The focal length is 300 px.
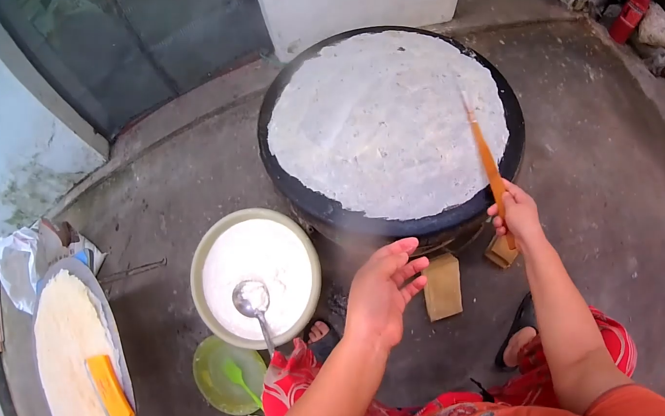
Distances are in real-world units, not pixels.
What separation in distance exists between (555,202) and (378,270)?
85.5 centimetres

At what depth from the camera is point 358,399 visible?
25.8 cm

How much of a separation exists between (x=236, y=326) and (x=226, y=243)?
0.691 feet

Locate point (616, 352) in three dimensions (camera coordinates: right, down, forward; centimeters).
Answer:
(41.4, 23.1, 25.3)

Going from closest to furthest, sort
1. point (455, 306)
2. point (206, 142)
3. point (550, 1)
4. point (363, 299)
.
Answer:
point (363, 299), point (455, 306), point (206, 142), point (550, 1)

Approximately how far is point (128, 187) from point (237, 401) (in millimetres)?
896

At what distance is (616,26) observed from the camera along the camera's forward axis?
1.020 m

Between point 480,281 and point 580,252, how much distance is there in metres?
0.399

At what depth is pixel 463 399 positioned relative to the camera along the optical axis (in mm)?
381

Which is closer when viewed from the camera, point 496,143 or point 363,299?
point 363,299

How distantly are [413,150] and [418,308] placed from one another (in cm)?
41.5

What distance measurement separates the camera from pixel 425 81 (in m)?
0.613

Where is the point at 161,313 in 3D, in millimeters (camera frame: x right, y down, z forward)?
(-565, 342, 815)

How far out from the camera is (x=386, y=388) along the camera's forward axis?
2.170 ft

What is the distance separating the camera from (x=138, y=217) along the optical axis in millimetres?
949

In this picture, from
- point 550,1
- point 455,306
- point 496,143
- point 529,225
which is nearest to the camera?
point 529,225

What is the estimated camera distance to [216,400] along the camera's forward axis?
64.3 cm

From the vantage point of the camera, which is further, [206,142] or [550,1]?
[550,1]

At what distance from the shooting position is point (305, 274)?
69.0 cm

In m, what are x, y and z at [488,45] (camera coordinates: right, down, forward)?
(0.668, -0.720, 1.041)

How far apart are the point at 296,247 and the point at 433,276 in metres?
0.331

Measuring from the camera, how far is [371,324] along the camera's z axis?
0.269 meters

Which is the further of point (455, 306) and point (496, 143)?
point (455, 306)
